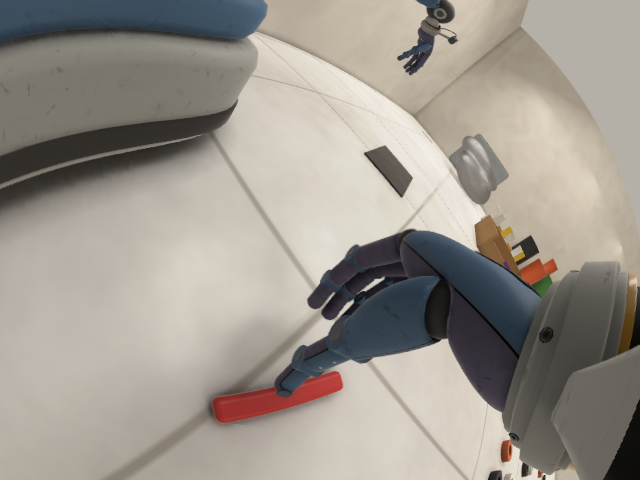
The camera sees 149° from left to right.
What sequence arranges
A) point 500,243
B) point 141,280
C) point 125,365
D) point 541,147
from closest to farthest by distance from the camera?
1. point 125,365
2. point 141,280
3. point 500,243
4. point 541,147

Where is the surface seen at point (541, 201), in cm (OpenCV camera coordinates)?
(334.7, -58.2, 255.8)

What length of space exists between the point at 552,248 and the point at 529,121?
199.3cm

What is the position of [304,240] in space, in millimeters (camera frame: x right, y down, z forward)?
(-19, 1, 304)

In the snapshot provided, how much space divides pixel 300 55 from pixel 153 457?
135.4cm

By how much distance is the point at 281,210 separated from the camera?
30.5cm

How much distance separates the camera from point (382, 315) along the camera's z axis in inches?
3.53

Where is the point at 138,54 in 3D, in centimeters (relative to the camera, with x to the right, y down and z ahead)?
(-12.8, -13.1, 10.0)

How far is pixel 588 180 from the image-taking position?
6.383 ft

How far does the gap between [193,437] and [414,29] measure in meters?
2.283

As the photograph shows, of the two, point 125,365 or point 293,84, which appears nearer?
point 125,365

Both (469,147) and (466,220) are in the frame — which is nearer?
(466,220)

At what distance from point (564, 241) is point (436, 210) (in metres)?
3.775

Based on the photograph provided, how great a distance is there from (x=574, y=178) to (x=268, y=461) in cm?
445.9

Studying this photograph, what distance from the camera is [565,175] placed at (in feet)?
7.197

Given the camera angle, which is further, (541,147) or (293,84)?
(541,147)

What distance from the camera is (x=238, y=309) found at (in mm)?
203

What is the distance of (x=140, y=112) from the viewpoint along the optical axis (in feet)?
0.472

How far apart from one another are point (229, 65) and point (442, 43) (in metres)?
2.639

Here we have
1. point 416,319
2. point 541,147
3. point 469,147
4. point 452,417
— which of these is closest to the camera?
point 416,319

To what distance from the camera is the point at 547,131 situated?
2174 mm

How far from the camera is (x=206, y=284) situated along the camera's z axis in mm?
195

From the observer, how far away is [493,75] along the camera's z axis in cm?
235.6
